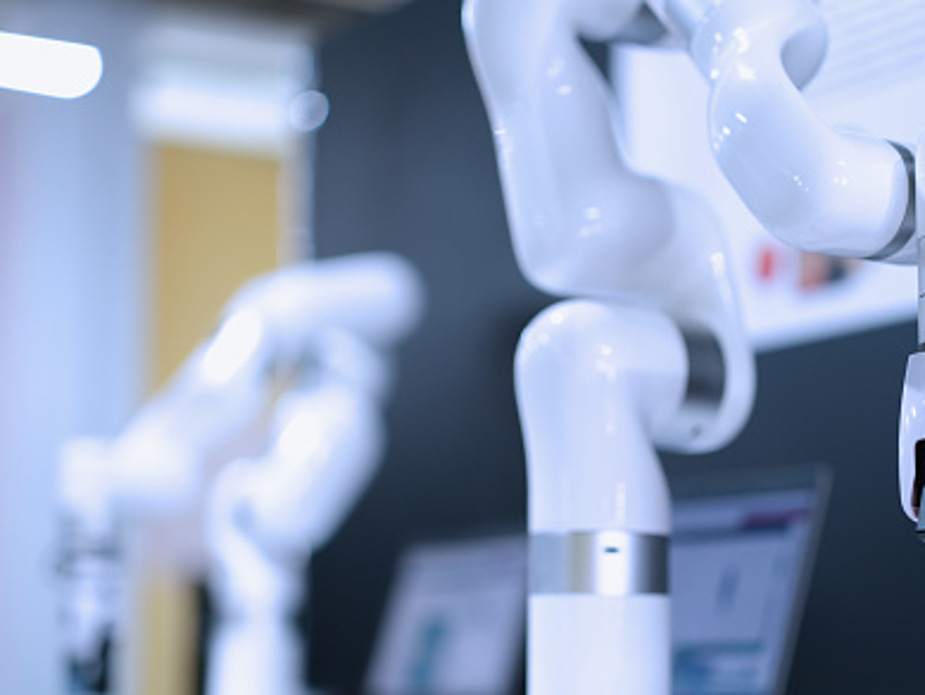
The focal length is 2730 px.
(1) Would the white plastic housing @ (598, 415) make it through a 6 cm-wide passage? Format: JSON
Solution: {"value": false}
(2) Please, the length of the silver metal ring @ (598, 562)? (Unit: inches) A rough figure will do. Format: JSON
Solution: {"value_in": 4}
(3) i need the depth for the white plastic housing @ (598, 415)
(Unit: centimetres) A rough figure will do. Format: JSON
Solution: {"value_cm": 203}
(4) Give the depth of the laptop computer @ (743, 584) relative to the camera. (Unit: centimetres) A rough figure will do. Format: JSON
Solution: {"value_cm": 261}
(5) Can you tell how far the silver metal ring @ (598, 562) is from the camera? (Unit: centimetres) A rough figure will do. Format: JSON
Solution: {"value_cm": 200}
